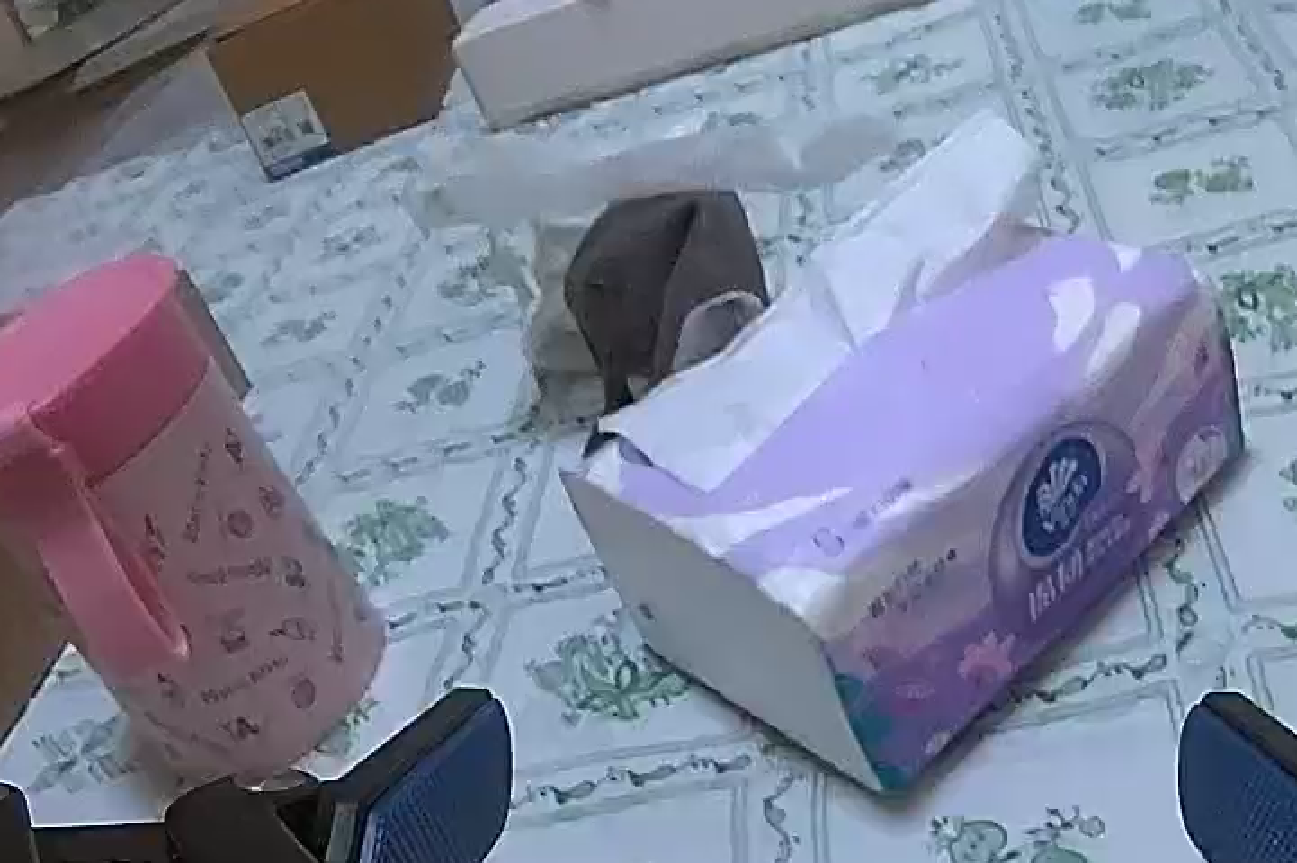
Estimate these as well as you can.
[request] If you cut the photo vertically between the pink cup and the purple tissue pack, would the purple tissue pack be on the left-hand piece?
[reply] no
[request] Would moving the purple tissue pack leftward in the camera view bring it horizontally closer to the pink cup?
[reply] yes
